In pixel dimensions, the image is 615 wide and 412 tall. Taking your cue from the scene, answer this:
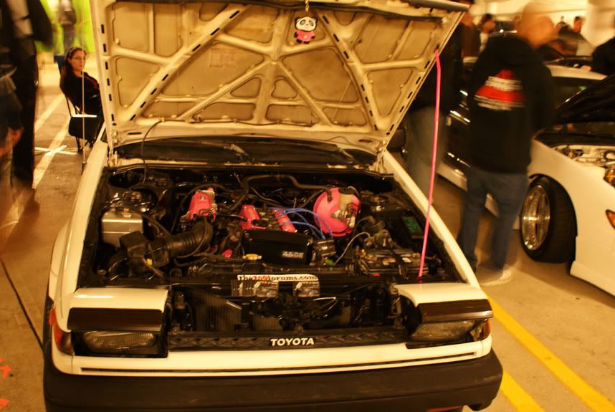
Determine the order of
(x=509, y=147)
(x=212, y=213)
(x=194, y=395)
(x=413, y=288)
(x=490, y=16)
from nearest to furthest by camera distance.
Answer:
1. (x=194, y=395)
2. (x=413, y=288)
3. (x=212, y=213)
4. (x=509, y=147)
5. (x=490, y=16)

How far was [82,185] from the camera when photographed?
8.09ft

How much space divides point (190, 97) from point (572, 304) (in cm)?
301

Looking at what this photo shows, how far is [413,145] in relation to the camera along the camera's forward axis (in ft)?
14.2

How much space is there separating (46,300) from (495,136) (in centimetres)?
271

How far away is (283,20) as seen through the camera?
2373 mm

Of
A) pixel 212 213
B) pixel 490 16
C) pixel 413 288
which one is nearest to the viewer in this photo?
pixel 413 288

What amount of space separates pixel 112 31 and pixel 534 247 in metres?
3.55

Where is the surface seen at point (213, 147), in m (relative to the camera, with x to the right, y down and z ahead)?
(-0.54, -0.34, 2.90)

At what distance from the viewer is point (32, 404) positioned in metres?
2.42

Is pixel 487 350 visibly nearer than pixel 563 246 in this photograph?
Yes

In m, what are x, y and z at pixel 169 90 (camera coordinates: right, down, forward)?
(-0.74, -0.62, 2.70)

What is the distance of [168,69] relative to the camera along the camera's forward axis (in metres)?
2.54

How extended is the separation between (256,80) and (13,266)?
2263 millimetres

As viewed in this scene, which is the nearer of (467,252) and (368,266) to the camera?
(368,266)

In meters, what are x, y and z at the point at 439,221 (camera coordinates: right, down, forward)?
(0.67, 0.08, 2.60)

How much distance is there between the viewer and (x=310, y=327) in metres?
2.15

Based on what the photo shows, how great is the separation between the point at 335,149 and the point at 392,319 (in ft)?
4.14

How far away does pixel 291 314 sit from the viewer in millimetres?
2114

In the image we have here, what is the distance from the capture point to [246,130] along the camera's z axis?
3006 millimetres

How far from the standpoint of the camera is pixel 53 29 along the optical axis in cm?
417

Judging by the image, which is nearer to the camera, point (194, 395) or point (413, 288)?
point (194, 395)

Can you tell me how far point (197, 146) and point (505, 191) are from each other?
80.7 inches
